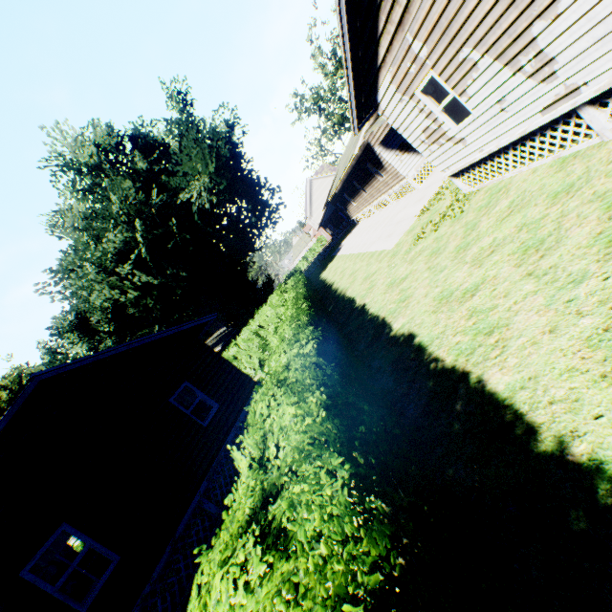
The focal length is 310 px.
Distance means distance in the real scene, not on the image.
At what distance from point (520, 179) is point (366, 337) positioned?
5869mm

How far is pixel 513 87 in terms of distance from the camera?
6.33m

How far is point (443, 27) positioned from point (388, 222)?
1428 centimetres

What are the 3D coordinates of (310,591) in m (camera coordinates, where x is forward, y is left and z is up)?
(1.37, -0.02, -1.28)

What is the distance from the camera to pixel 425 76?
7684mm

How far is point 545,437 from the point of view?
324 centimetres

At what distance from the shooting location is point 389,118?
1018 centimetres

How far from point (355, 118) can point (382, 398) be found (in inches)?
376

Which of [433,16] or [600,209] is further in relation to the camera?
[433,16]

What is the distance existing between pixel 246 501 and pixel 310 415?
3.49 ft

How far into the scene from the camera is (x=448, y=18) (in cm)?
609

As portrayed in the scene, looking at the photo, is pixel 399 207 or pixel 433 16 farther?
pixel 399 207

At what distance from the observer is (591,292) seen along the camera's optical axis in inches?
156

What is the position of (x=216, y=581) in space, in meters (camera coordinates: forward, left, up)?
(2.12, 0.62, -1.91)

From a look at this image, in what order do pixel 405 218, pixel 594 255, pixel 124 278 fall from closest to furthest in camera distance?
pixel 594 255 → pixel 405 218 → pixel 124 278

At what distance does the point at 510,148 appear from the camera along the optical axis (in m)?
7.85

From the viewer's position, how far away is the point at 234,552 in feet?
7.77

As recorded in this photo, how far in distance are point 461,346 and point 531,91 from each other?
5386 millimetres

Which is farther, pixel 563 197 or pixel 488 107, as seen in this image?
pixel 488 107

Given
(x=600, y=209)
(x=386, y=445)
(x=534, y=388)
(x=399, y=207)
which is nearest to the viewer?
(x=386, y=445)

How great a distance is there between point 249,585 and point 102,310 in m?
32.0

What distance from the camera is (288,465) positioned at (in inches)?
126

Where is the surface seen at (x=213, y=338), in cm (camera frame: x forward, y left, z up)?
(4366, 1317, -471)
